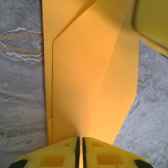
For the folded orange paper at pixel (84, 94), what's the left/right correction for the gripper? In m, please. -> Right 0.002 m.
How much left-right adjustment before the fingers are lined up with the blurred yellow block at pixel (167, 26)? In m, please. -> Right 0.032 m.
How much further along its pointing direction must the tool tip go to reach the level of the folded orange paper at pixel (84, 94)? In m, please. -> 0.018 m.
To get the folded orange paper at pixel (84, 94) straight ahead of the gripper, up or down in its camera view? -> Up.
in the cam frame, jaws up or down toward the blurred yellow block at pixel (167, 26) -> Up.
